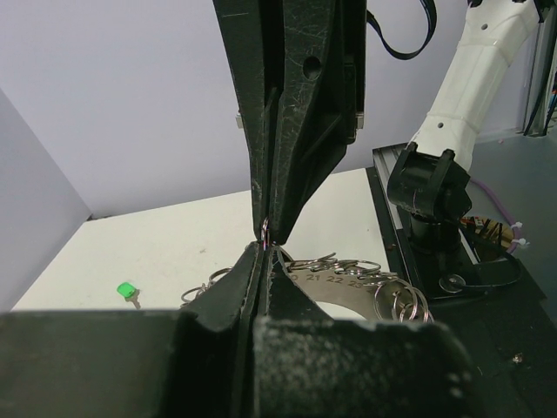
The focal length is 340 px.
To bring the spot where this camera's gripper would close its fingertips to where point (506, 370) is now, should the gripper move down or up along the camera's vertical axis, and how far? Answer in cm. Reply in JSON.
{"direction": "down", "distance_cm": 14.1}

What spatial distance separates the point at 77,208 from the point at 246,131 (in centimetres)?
86.8

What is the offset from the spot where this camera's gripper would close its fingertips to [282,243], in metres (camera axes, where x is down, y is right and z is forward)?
(-0.003, 0.008, 0.014)

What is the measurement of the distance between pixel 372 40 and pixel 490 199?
0.34m

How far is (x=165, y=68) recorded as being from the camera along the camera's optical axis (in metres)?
0.67

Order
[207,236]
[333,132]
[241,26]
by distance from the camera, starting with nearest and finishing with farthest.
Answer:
1. [241,26]
2. [333,132]
3. [207,236]

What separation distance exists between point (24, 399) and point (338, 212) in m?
0.60

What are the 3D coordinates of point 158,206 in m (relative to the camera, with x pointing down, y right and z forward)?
(-0.016, -0.304, 0.882)

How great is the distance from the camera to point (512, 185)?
549 mm

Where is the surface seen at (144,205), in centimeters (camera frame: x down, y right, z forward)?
(-1.8, -34.2, 88.6)

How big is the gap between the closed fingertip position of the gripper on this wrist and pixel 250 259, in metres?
0.03

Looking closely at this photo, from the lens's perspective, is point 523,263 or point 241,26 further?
point 523,263

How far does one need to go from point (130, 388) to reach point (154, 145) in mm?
808

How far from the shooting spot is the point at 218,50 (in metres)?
0.64

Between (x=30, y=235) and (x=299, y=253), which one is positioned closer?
(x=299, y=253)

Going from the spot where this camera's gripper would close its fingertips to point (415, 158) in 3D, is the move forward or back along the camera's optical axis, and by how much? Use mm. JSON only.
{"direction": "forward", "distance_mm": 260}

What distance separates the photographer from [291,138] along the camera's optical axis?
154mm

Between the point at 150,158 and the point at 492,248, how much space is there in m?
0.70

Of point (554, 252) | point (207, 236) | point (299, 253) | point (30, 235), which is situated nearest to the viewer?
point (554, 252)

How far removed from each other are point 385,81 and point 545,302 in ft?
1.49

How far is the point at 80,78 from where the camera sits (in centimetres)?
69.2

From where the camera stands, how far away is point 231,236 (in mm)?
645

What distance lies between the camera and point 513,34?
1.215 ft

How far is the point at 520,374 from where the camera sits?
33.4cm

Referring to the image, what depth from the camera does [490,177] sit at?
579mm

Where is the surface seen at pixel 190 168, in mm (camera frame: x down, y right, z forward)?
(-104, -203, 804)

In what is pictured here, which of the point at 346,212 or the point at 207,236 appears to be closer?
the point at 346,212
